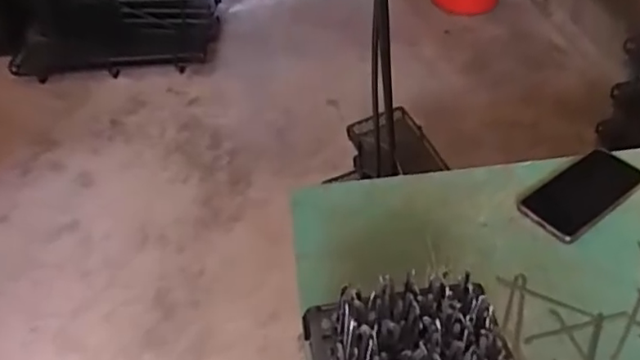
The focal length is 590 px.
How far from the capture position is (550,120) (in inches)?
68.31

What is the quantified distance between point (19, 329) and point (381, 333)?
1206mm

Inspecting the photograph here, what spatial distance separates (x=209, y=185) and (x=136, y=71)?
0.782m

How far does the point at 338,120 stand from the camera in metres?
1.796

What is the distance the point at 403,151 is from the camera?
1.444 m

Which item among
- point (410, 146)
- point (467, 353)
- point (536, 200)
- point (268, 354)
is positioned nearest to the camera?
point (467, 353)

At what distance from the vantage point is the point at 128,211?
66.40 inches

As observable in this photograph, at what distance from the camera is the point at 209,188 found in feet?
5.338

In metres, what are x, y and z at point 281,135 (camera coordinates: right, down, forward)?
(-0.113, -0.141, 1.873)

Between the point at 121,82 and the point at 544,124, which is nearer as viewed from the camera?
the point at 544,124

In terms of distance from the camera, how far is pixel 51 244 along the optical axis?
1600 mm

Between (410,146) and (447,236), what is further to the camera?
(410,146)

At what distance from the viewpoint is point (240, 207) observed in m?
1.601

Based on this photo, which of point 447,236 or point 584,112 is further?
point 584,112

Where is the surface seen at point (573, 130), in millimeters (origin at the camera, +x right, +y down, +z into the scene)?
(757, -148, 1693)

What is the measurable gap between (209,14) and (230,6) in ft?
2.123

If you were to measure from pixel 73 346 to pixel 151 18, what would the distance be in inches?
51.10

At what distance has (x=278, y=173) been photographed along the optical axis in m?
1.716

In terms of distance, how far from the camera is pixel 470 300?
1.389 ft

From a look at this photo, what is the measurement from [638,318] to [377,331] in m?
0.296

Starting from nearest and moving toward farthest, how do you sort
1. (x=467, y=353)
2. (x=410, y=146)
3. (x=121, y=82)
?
(x=467, y=353) < (x=410, y=146) < (x=121, y=82)

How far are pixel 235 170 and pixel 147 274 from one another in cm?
40.8

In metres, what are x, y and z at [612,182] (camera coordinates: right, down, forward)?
(0.351, 0.003, 0.678)
